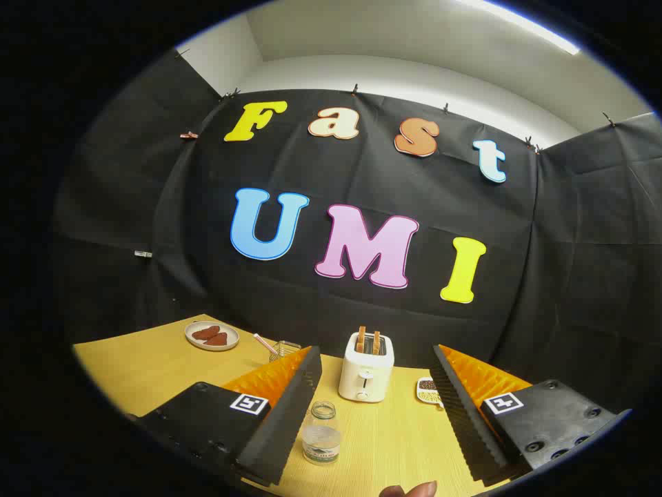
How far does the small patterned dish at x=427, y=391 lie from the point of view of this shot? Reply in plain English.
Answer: The scene depth at the small patterned dish at x=427, y=391 is 48.8 centimetres.
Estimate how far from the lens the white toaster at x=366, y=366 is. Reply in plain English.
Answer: The camera is separated from the white toaster at x=366, y=366 by 43.5 centimetres.
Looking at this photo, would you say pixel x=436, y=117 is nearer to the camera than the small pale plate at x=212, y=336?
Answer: no
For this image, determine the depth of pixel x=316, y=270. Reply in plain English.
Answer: In this image, the depth of pixel x=316, y=270 is roughly 84.1 centimetres.
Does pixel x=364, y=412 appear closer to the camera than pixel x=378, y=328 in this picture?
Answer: yes
